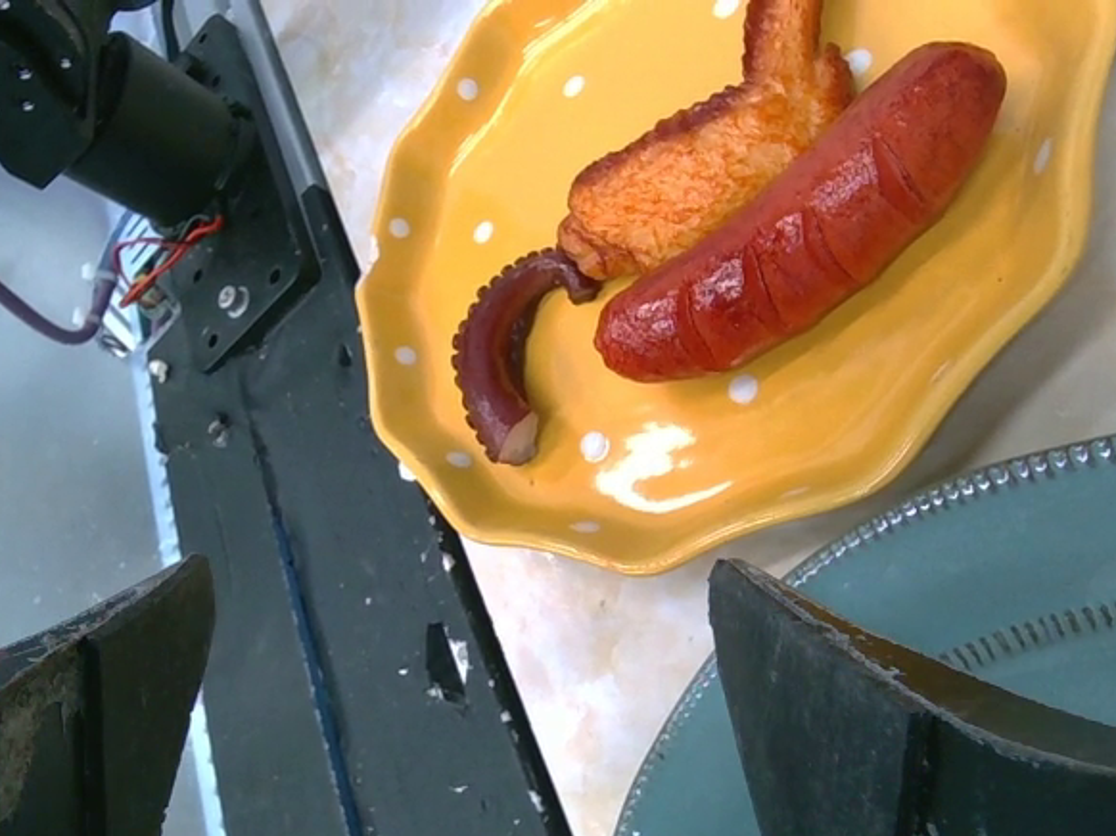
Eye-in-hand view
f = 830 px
If the sausage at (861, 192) were slid sideways to the farther side edge of the photo, which edge would it reach, right or left?
Answer:
left
On which side should I place a label so it stays clear of the sausage, left or right?
Answer:
left
